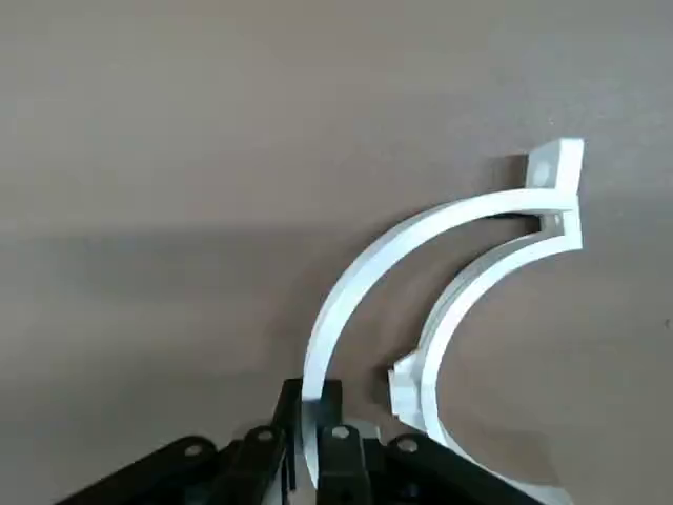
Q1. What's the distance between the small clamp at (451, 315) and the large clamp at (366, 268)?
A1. Approximately 1.6 inches.

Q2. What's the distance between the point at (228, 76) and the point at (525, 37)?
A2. Approximately 4.5 inches.

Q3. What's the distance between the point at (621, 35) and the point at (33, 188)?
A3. Approximately 9.5 inches.

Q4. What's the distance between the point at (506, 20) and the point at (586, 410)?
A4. Approximately 6.3 inches.

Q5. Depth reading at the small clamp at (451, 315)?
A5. Approximately 6.0 inches.

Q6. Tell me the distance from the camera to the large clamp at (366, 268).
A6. Approximately 5.3 inches.

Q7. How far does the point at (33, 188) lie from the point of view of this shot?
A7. Approximately 6.8 inches.

